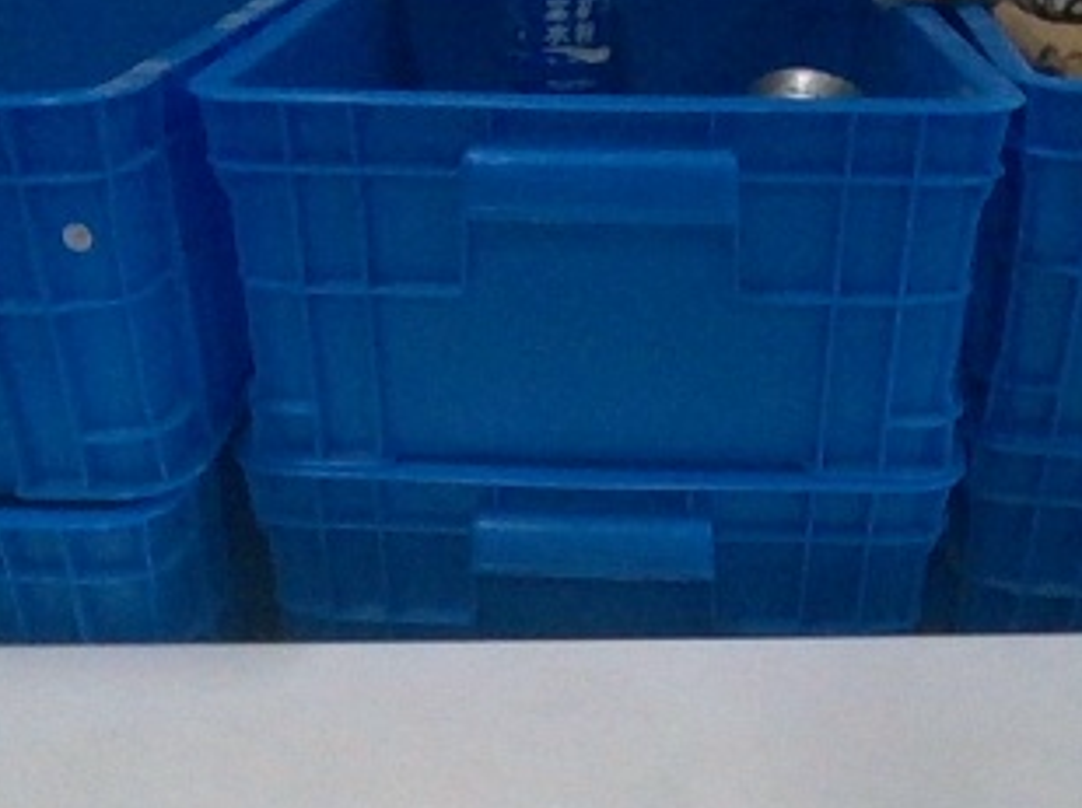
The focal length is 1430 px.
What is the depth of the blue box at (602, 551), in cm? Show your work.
Actual size ≈ 29.3 cm
Edge pixels: (268, 540), (926, 563)
Size in pixels = sqrt((926 - 268)^2 + (563 - 540)^2) = 658 px
Depth = focal length * actual size / size in pixels = 1430 * 29.3 / 658 = 63.7 cm
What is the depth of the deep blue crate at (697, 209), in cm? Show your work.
Actual size ≈ 28.9 cm
Edge pixels: (236, 209), (978, 209)
Size in pixels = 978 - 236 = 742 px
Depth = focal length * actual size / size in pixels = 1430 * 28.9 / 742 = 55.7 cm
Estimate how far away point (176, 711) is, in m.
0.547
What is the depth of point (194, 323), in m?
0.576
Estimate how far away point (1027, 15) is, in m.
0.722
